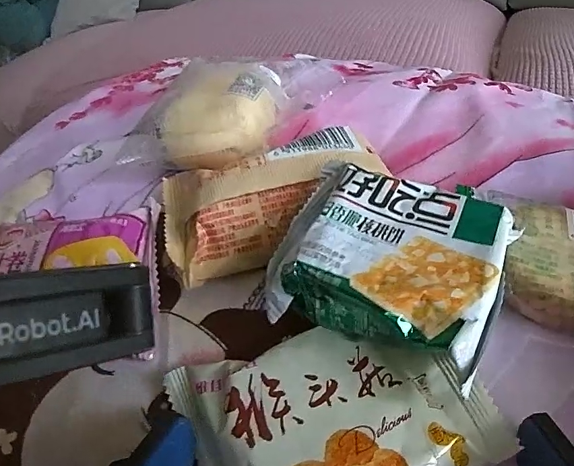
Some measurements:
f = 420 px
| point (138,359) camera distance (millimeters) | 143 |
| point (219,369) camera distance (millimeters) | 115 |
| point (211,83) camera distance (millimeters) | 185 |
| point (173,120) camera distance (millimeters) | 191 |
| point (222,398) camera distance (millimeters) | 103 |
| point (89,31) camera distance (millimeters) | 919 |
